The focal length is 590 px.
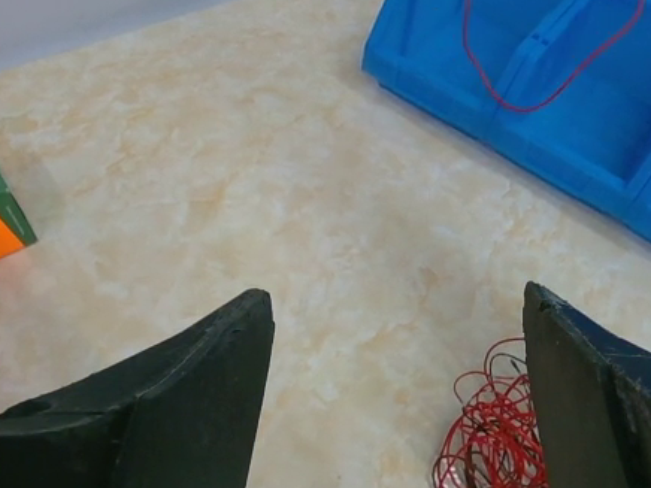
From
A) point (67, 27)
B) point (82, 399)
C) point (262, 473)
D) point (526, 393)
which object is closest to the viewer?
point (82, 399)

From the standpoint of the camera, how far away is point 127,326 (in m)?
0.465

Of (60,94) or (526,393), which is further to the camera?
(60,94)

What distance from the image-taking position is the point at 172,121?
0.587 m

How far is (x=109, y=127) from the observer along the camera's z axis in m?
0.577

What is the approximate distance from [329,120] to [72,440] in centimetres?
56.1

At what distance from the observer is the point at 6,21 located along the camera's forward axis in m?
0.597

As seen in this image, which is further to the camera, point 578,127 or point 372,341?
point 578,127

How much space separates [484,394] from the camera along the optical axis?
1.471 feet

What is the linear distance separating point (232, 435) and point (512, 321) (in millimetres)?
409

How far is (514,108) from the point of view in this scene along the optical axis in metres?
0.538

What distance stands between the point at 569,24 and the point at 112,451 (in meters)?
0.613

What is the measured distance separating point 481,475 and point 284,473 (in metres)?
0.136

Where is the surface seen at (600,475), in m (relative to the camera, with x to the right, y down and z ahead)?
(0.043, 0.037, 0.088)

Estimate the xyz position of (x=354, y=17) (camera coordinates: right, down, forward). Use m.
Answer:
(0.036, -0.279, 0.707)

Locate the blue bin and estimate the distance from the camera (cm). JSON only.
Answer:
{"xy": [406, 32], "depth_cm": 62.6}

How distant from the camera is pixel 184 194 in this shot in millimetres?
539

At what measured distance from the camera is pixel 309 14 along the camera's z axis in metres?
0.704
